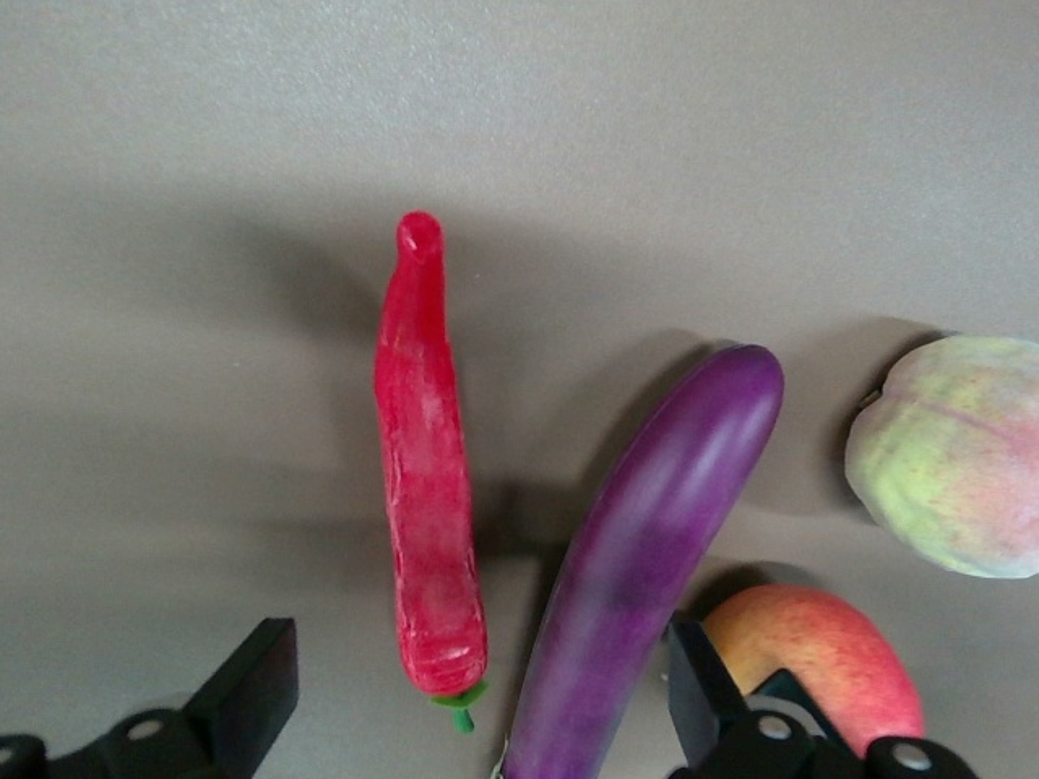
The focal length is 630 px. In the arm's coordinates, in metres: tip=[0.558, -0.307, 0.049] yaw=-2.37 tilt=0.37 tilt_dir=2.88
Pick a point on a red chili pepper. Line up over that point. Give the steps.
Red chili pepper: pixel (431, 489)
Going straight down, the gripper lands at: (467, 546)
Offset right in the image ≈ -0.010 m
Offset up in the image ≈ 0.022 m
Image right, in the arm's axes = (cos(yaw), sin(yaw)) = (cos(-2.37), sin(-2.37)) = (-0.717, -0.697)
Image up, in the arm's axes = (-sin(yaw), cos(yaw)) = (0.697, -0.717)
Move = offset right · image right + offset up · image up = -0.010 · (-0.717, -0.697) + 0.022 · (0.697, -0.717) = (0.023, -0.009) m
Goal = tip + move = (0.558, -0.307) + (0.023, -0.009) = (0.581, -0.316) m
Distance to move = √(0.023² + (-0.009)²) = 0.025 m
Already lined up (within 0.02 m)? 0.025 ≥ 0.02, so no
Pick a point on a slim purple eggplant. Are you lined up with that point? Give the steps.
Slim purple eggplant: pixel (650, 568)
Going straight down, the gripper lands at: (467, 546)
Offset right in the image ≈ 0.052 m
Offset up in the image ≈ -0.001 m
Image right, in the arm's axes = (cos(yaw), sin(yaw)) = (cos(-2.37), sin(-2.37)) = (-0.717, -0.697)
Image up, in the arm's axes = (-sin(yaw), cos(yaw)) = (0.697, -0.717)
Move = offset right · image right + offset up · image up = 0.052 · (-0.717, -0.697) + (-0.001) · (0.697, -0.717) = (-0.038, -0.036) m
Goal = tip + move = (0.558, -0.307) + (-0.038, -0.036) = (0.520, -0.343) m
Distance to move = √((-0.038)² + (-0.036)²) = 0.052 m
Lined up (within 0.02 m)? 0.052 ≥ 0.02, so no
